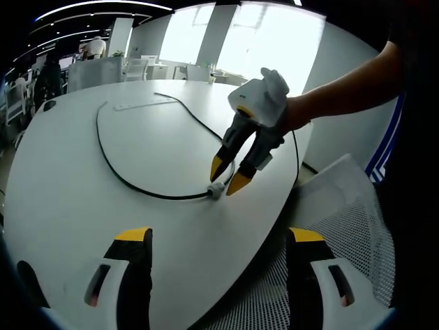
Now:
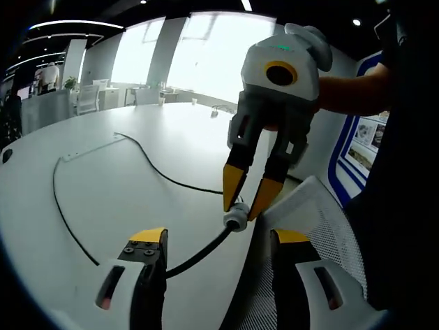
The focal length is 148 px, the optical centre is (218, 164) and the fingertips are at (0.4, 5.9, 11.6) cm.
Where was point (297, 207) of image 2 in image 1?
[330, 183]
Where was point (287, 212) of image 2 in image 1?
[321, 186]
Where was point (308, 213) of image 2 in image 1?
[341, 190]
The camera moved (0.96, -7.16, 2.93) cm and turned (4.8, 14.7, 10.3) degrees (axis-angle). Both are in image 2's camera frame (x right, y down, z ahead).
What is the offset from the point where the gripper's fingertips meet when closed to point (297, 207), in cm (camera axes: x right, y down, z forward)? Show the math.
In image 1: (330, 183)
Lens distortion: too large to triangulate
Estimated depth ≈ 28.8 cm
Right of the camera ≈ 17.7 cm
Down from the camera ≈ 9.8 cm
From the fingertips = (right, down, depth) - fingertips = (17.7, 9.8, 28.8) - (0.4, 5.9, 11.6) = (17.3, 3.9, 17.2) cm
Is that point where the fingertips would close? no
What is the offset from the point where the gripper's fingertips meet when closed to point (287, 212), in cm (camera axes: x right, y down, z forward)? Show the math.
In image 1: (321, 186)
Lens distortion: too large to triangulate
Estimated depth ≈ 30.9 cm
Right of the camera ≈ 16.2 cm
Down from the camera ≈ 11.4 cm
From the fingertips = (right, down, depth) - fingertips = (16.2, 11.4, 30.9) - (0.4, 5.9, 11.6) = (15.8, 5.5, 19.3) cm
Is that point where the fingertips would close? no
